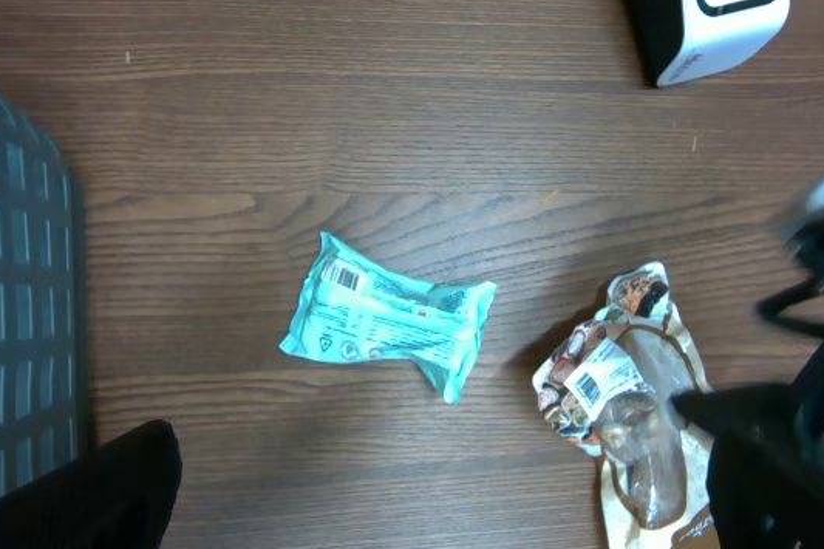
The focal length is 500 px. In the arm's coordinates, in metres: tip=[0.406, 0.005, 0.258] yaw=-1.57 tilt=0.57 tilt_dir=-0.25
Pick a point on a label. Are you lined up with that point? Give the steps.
Label: at (605, 376)
Going straight down, the gripper lands at: (376, 358)
Error right in the image ≈ 0.143 m
Error up in the image ≈ -0.009 m
Image right, in the arm's axes = (cos(yaw), sin(yaw)) = (cos(-1.57), sin(-1.57)) = (0.001, -1.000)
Image up, in the arm's axes = (-sin(yaw), cos(yaw)) = (1.000, 0.001)
Move = error right · image right + error up · image up = 0.143 · (0.001, -1.000) + (-0.009) · (1.000, 0.001) = (-0.009, -0.143) m
New position = tip + move = (0.406, 0.005) + (-0.009, -0.143) = (0.397, -0.138) m
Distance to move = √((-0.009)² + (-0.143)²) = 0.143 m
Lined up (within 0.02 m)? 0.143 ≥ 0.02, so no
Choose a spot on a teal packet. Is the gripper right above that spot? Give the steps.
Teal packet: at (374, 316)
Going straight down, the gripper lands at: (376, 358)
Error right in the image ≈ -0.002 m
Error up in the image ≈ 0.028 m
Image right, in the arm's axes = (cos(yaw), sin(yaw)) = (cos(-1.57), sin(-1.57)) = (0.001, -1.000)
Image up, in the arm's axes = (-sin(yaw), cos(yaw)) = (1.000, 0.001)
Move = error right · image right + error up · image up = -0.002 · (0.001, -1.000) + 0.028 · (1.000, 0.001) = (0.028, 0.002) m
New position = tip + move = (0.406, 0.005) + (0.028, 0.002) = (0.434, 0.007) m
Distance to move = √(0.028² + 0.002²) = 0.028 m
Lined up (within 0.02 m)? 0.028 ≥ 0.02, so no
